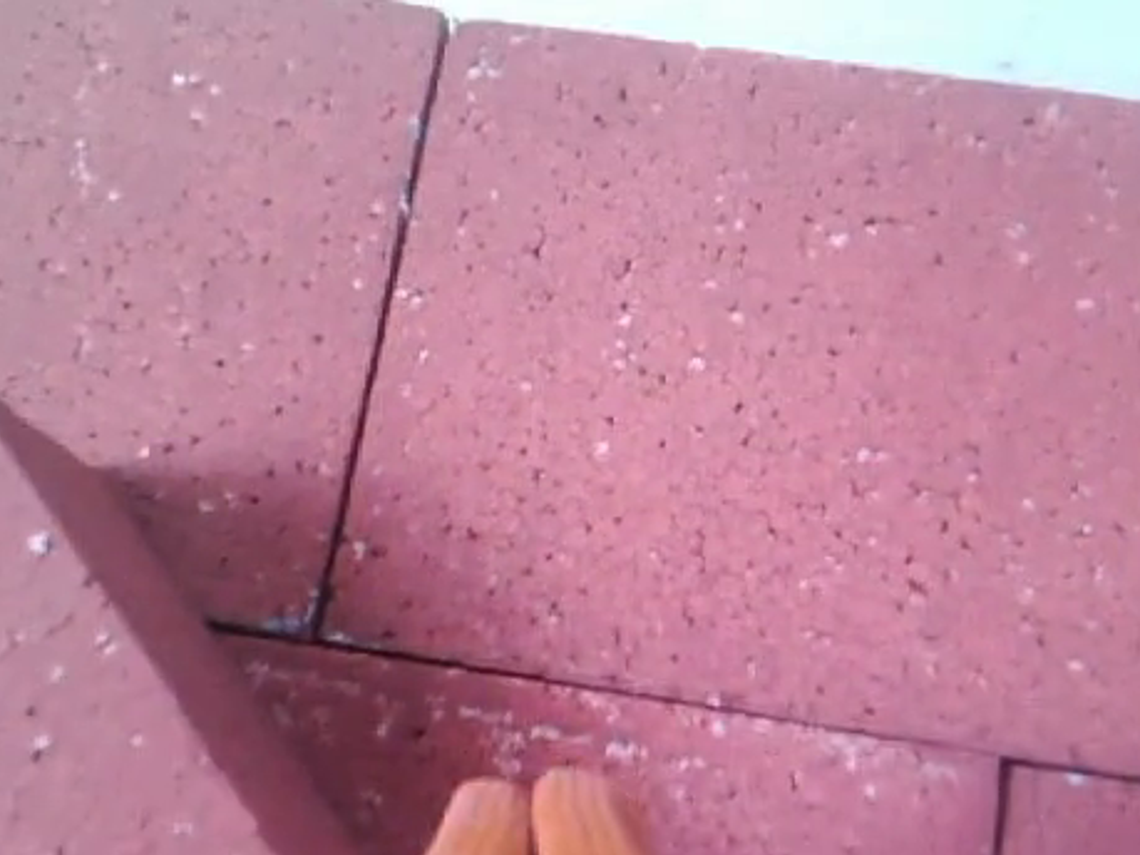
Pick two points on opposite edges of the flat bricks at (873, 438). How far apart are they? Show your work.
Physical size: about 11.6 cm
Edges: (832, 723), (927, 77)
Size in the image = sqrt((927 - 832)^2 + (723 - 77)^2) = 653 px
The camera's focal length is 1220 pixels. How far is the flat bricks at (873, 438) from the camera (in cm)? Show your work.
Depth = focal length * physical size / size in the image = 1220 * 11.6 / 653 = 21.7 cm
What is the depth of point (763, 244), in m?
0.213
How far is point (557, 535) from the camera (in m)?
0.202
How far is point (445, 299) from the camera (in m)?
0.212
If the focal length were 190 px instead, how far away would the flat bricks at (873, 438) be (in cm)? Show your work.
Depth = focal length * physical size / size in the image = 190 * 11.6 / 653 = 3.4 cm
